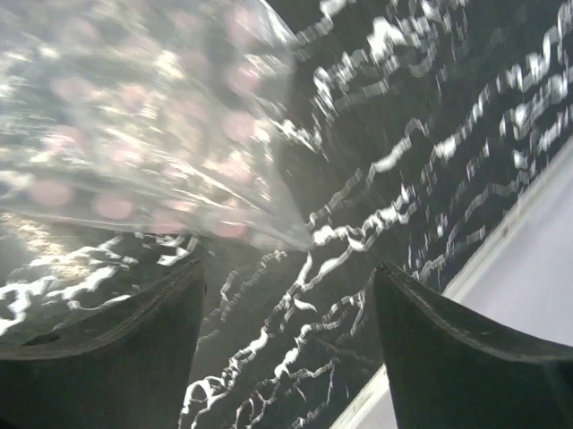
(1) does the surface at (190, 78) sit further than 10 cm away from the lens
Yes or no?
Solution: yes
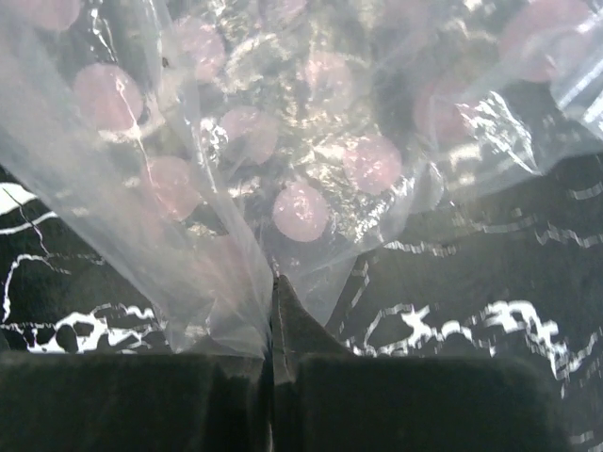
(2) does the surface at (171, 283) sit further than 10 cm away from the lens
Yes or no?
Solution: yes
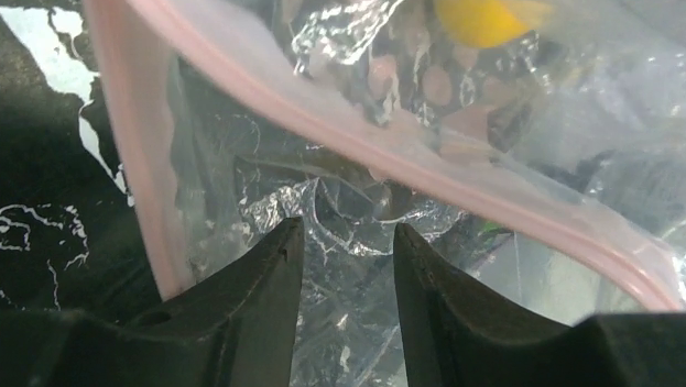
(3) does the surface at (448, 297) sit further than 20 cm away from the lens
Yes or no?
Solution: no
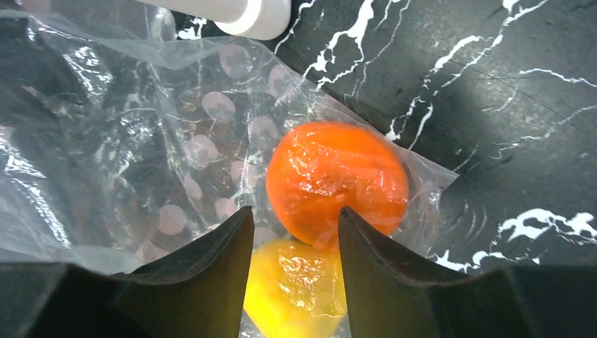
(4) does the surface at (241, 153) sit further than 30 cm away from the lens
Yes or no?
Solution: no
